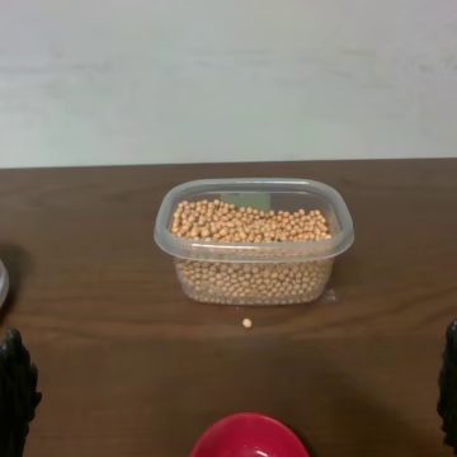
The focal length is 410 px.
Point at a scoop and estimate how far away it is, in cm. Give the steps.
Location: (246, 436)
Opposite edges: (202, 434), (295, 434)
Span in the image = 295 − 202 = 93 px
Actual span ≈ 4.9 cm
Depth = focal length × actual span / span in the image = 410 × 4.9 / 93 = 21.6 cm
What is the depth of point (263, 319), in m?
0.34
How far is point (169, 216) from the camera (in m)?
0.35
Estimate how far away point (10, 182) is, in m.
0.58
